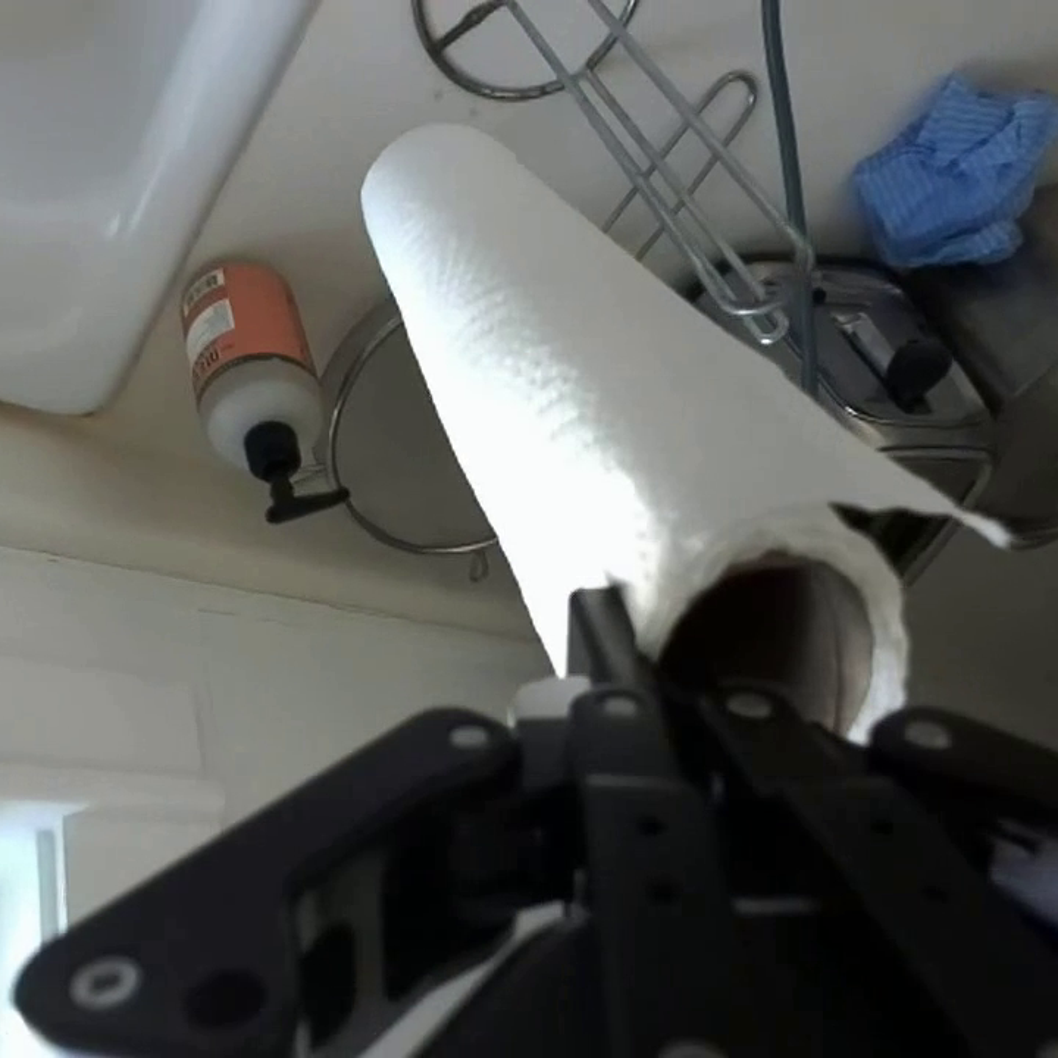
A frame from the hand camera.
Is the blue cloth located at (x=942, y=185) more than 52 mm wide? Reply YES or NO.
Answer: YES
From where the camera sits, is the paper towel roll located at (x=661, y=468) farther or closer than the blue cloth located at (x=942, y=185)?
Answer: closer
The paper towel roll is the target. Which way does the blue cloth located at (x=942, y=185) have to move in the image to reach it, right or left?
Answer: left
